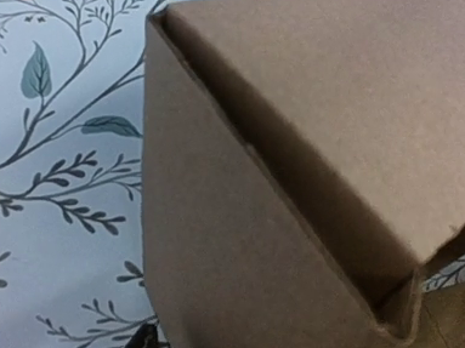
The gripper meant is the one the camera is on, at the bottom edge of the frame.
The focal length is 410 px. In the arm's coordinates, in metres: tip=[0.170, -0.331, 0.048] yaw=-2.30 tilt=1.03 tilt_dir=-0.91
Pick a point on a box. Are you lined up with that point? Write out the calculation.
Box: at (329, 125)
Spot straight below the gripper: (229, 345)
Offset right in the picture ≈ -0.005 m, after correcting for the viewing angle (in raw pixels, the point is right of the landing spot)
Offset up in the picture ≈ 0.025 m
Picture right, in the arm's axes = (cos(yaw), sin(yaw)) = (cos(-2.30), sin(-2.30)) = (-0.666, -0.746)
Picture up, in the arm's axes = (-sin(yaw), cos(yaw)) = (0.746, -0.666)
Move = offset right × picture right + offset up × picture up = -0.005 × (-0.666, -0.746) + 0.025 × (0.746, -0.666) = (0.022, -0.013) m
Goal = tip + move = (0.170, -0.331) + (0.022, -0.013) = (0.192, -0.344) m
Distance to move = √(0.022² + (-0.013)²) = 0.026 m
Lined up (within 0.02 m)? 0.026 ≥ 0.02, so no
